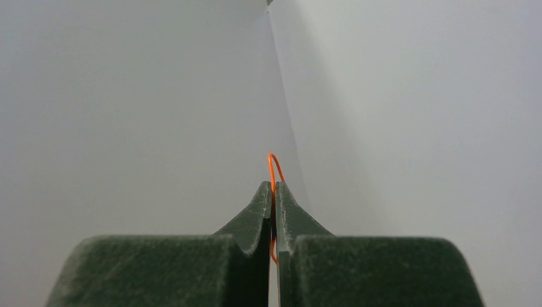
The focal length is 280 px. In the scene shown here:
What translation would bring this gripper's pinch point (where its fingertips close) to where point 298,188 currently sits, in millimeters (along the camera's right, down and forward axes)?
(67, 77, 686)

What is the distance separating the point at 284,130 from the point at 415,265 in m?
0.761

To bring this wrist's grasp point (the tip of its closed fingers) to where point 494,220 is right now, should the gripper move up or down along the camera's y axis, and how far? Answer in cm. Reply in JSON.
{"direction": "down", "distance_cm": 6.3}

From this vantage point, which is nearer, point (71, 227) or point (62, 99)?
point (62, 99)

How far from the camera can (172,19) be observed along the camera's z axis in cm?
64.4

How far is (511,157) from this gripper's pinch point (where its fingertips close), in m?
0.323

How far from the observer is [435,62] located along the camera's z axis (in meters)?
0.373

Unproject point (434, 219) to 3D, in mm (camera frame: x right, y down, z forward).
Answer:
(241, 93, 418)

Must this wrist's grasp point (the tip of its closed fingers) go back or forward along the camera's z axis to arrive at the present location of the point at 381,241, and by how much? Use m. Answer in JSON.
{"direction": "back", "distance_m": 0.116}

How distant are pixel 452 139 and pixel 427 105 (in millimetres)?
59

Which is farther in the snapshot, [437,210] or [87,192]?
[87,192]

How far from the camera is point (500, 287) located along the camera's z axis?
0.350 meters

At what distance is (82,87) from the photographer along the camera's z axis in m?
0.598

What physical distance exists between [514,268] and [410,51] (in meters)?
0.311

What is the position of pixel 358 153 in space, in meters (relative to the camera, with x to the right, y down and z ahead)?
(0.163, -0.010, 0.551)

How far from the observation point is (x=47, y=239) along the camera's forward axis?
2.049ft

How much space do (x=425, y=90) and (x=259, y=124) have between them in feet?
1.473

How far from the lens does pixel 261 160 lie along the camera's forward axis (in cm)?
78.1

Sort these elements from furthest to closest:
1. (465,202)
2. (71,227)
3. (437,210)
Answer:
(71,227)
(437,210)
(465,202)

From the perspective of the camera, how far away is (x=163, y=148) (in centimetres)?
67.9

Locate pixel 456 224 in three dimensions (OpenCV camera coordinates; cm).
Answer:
(25.4, 9.4, 38.8)

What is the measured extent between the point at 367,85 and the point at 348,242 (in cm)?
50.0

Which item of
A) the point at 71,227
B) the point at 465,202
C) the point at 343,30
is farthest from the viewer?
the point at 71,227

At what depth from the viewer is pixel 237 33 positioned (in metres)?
0.701

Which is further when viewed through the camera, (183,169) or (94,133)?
(183,169)

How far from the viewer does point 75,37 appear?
57.8cm

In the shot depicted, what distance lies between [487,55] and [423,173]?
6.97 inches
